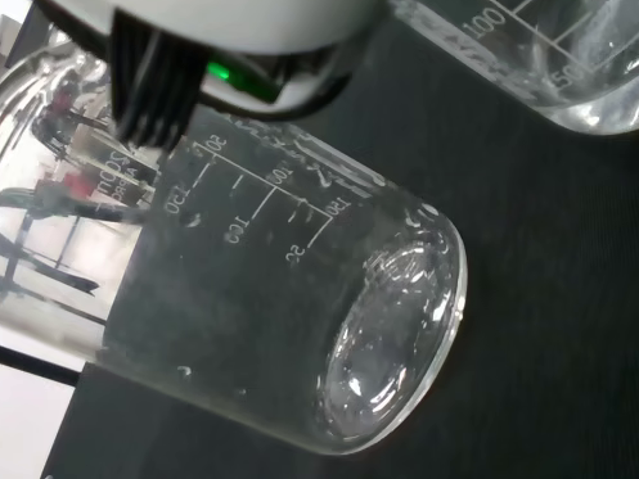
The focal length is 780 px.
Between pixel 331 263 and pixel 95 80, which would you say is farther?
pixel 331 263

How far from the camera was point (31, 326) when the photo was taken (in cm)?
14.7

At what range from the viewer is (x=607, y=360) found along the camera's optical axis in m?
0.12

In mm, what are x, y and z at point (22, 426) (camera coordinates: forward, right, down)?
(2265, -844, 536)

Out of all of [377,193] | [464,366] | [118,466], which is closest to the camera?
[464,366]

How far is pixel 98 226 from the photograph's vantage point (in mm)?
146

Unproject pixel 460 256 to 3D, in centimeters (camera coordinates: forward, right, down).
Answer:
(16.8, 3.0, 0.4)

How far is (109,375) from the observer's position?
456 millimetres

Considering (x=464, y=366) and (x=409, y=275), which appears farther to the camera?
(x=409, y=275)

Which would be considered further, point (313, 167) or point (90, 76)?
point (313, 167)

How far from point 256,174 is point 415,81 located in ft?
0.32

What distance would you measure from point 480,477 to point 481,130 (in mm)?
90

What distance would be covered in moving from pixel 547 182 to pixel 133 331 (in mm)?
87

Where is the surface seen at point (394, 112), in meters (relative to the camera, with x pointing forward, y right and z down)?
(0.249, 0.024, -0.040)

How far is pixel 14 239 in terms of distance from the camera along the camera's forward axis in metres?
0.14

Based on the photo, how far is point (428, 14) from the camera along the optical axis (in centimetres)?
12.7

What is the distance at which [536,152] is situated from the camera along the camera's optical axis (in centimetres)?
16.5

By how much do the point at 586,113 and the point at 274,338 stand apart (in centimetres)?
8.4

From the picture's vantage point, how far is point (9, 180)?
13.2 centimetres

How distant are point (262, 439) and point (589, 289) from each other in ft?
0.39

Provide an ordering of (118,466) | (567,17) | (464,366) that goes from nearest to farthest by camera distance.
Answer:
(567,17) < (464,366) < (118,466)

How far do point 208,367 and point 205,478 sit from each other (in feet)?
0.31

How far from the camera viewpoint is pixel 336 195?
0.18m
